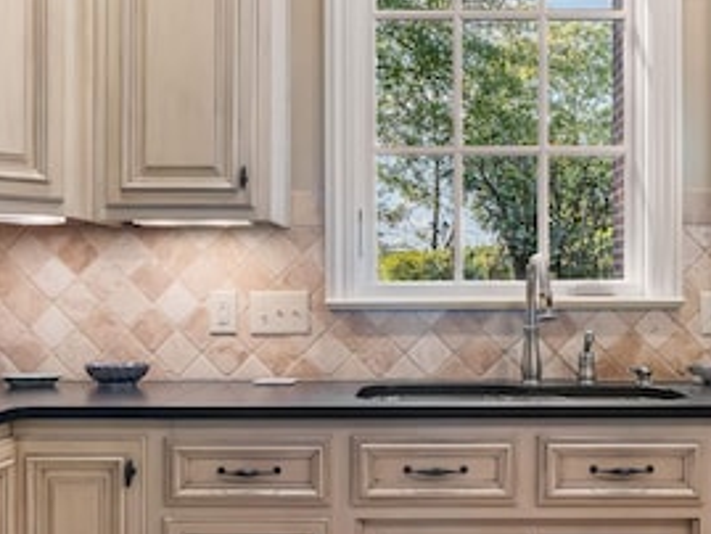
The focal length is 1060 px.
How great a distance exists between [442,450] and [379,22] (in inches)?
56.3

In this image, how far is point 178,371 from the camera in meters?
3.10

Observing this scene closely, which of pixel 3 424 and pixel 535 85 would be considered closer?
pixel 3 424

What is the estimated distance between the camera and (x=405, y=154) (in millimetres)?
3224

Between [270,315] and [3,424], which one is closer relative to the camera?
[3,424]

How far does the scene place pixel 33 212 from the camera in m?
2.70

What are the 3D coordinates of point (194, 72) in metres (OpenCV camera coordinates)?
(-0.42, -0.51, 2.81)

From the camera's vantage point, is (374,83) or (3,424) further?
(374,83)

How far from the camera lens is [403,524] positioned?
2.46 metres

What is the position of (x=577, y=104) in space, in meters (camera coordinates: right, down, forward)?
(0.68, -0.50, 3.21)

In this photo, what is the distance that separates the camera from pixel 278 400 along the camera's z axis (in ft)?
8.40

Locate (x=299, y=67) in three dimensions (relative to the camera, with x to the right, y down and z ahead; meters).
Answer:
(-0.16, -0.59, 3.13)

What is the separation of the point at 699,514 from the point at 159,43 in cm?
179

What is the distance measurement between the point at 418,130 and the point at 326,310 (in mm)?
629

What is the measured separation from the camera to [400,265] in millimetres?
3215

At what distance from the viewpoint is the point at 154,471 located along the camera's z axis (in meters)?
2.48

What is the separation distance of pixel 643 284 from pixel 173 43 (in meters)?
1.50

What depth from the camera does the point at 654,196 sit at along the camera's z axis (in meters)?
3.08

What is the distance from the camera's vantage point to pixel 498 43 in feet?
10.6

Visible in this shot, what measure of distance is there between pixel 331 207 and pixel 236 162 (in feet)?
1.32

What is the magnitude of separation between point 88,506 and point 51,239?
0.94 meters
